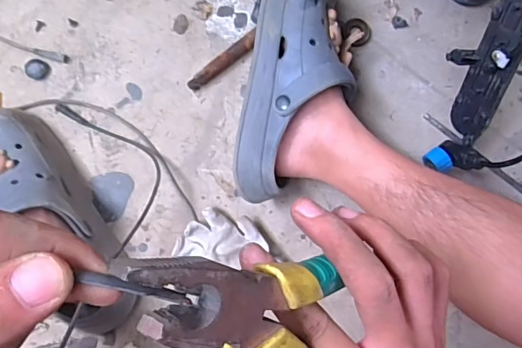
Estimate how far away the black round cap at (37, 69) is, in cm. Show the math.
Edge pixels: (23, 69), (51, 69)
True size ≈ 3.3 cm
Size in pixels = 51 − 23 = 28 px
Focal length ≈ 460 px
Distance from the camera = focal length × true size ÷ size in pixels = 460 × 3.3 ÷ 28 = 54.2 cm
